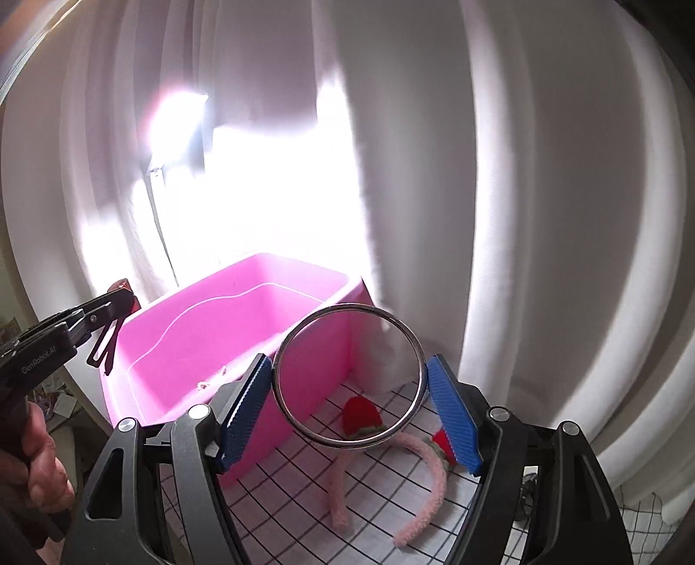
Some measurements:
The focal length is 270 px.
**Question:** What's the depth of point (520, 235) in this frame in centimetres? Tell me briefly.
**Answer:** 17.3 cm or so.

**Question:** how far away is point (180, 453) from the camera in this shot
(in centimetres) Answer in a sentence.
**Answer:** That's 5.2 cm.

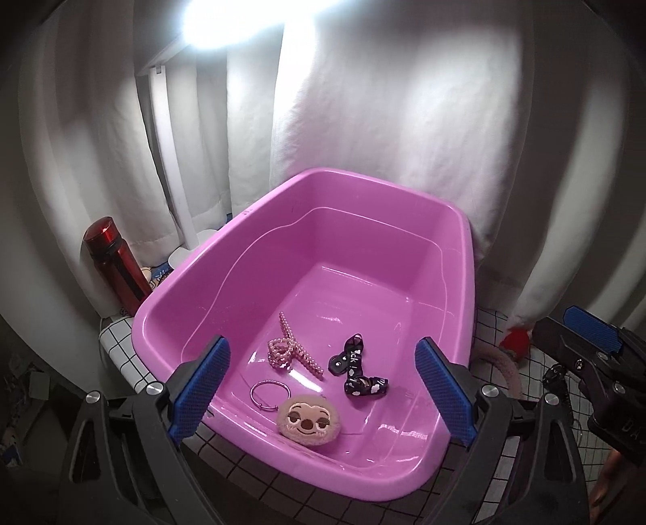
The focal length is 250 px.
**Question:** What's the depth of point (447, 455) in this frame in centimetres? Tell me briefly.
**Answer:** 23.6 cm or so.

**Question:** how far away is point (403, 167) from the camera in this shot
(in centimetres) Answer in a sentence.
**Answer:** That's 35.2 cm.

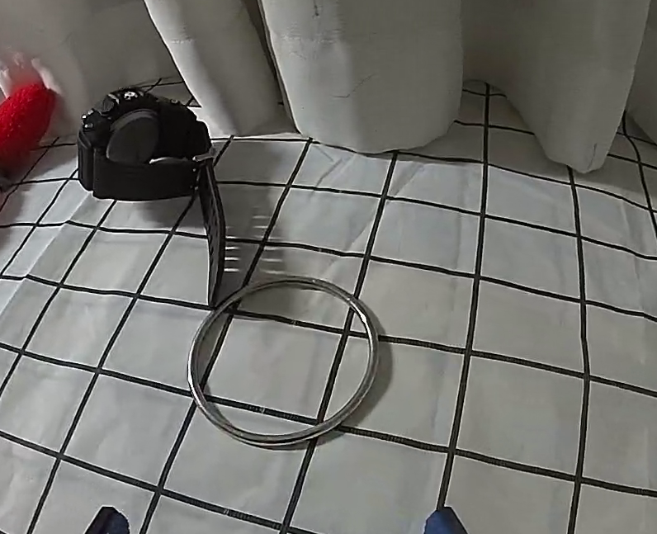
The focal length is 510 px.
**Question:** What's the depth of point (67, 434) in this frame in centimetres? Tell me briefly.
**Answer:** 17.3 cm or so.

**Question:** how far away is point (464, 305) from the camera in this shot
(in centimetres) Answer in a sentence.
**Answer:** That's 19.8 cm.

